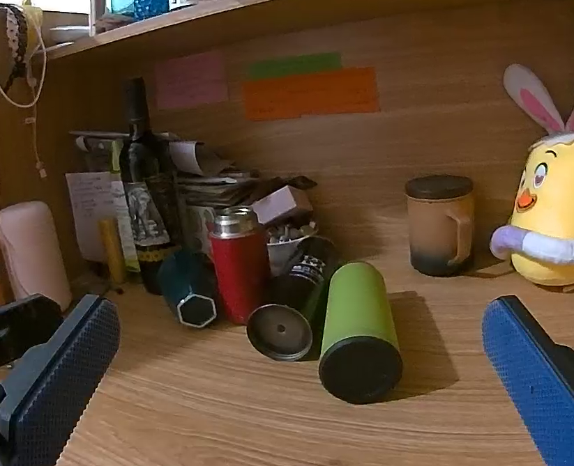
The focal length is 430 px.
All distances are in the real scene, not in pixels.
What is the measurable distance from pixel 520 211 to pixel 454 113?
17.6 centimetres

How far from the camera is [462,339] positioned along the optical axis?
0.39 m

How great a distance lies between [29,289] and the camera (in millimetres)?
492

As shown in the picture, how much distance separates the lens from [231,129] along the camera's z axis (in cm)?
68.1

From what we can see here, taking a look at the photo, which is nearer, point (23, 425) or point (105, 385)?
point (23, 425)

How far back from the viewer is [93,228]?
64.1 cm

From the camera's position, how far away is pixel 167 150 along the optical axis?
56.2 centimetres

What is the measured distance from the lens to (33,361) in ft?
0.27

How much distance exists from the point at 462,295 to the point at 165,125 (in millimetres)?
562

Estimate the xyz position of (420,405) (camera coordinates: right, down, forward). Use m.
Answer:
(0.105, 0.141, 0.315)

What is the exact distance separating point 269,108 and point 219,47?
0.437 feet

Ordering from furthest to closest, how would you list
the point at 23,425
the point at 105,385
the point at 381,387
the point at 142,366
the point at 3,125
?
the point at 3,125 > the point at 142,366 > the point at 105,385 > the point at 381,387 > the point at 23,425

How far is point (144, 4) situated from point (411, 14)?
0.36 m

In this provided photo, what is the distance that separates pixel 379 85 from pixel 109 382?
0.50 metres

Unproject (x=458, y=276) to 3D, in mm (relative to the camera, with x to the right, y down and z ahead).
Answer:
(218, 60, 520)

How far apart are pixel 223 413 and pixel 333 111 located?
17.39 inches

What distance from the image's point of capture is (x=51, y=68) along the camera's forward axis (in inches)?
22.00

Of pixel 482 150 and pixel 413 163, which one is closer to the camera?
pixel 482 150

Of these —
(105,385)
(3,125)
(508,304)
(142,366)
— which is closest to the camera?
(508,304)

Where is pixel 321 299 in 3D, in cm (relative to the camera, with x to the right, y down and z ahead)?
(3.6, 7.0, 44.4)

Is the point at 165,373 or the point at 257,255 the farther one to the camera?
the point at 257,255

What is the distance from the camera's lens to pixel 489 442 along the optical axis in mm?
256

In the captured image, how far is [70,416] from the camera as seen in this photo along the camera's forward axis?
0.275 feet
